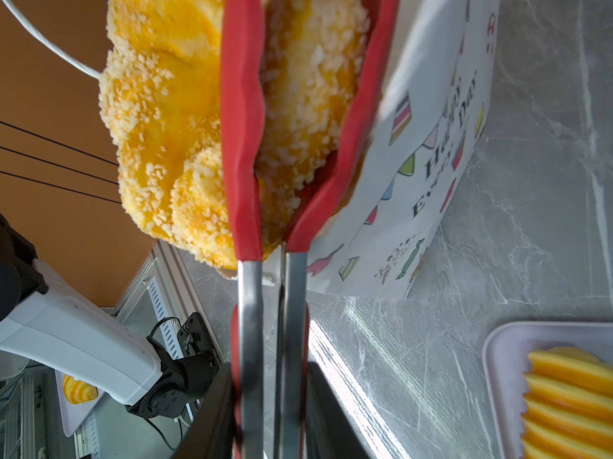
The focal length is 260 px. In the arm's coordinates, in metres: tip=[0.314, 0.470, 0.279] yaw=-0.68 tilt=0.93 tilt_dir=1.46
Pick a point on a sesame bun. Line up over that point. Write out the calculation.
Sesame bun: at (154, 119)
Going straight down, the gripper lands at: (407, 331)
Gap right in the image: about -0.020 m
Gap up in the image: about 0.083 m
Image right, in the arm's axes = (cos(yaw), sin(yaw)) = (cos(-0.68), sin(-0.68)) = (0.778, -0.629)
Image up, in the arm's axes = (-sin(yaw), cos(yaw)) = (0.629, 0.778)
Move = gap right * image right + gap up * image up = -0.020 * (0.778, -0.629) + 0.083 * (0.629, 0.778) = (0.037, 0.077) m
New position = tip + move = (0.314, 0.470) + (0.037, 0.077) = (0.351, 0.547) m
Length of the move = sqrt(0.037^2 + 0.077^2) = 0.085 m
Lined up to begin with (within 0.02 m)? 0.085 >= 0.02, so no
